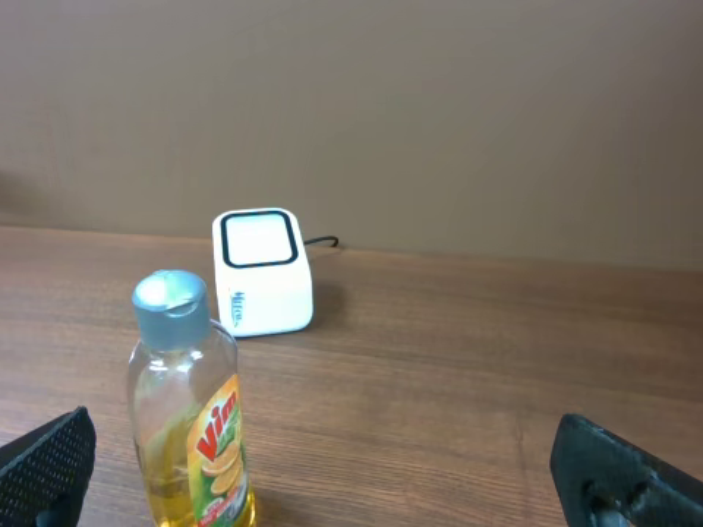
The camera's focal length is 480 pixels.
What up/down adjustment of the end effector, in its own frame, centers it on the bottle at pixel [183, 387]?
down: 6.5 cm
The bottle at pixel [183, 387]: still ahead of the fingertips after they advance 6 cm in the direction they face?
yes
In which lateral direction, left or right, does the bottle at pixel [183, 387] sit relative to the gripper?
left
